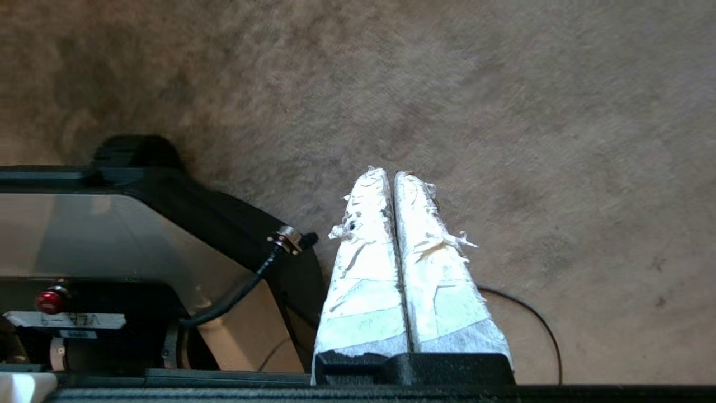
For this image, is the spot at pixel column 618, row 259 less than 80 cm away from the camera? yes
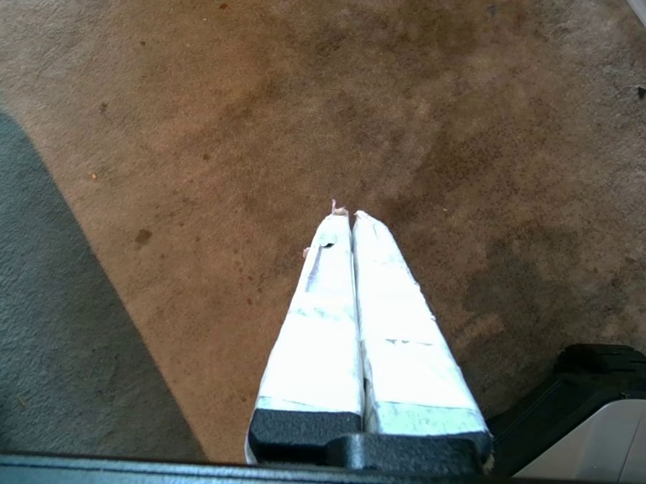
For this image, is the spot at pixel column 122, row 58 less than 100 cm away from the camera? yes
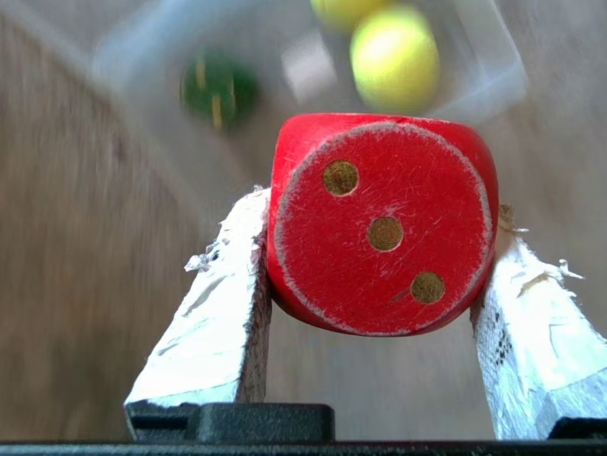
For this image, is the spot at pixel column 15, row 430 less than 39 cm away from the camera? no
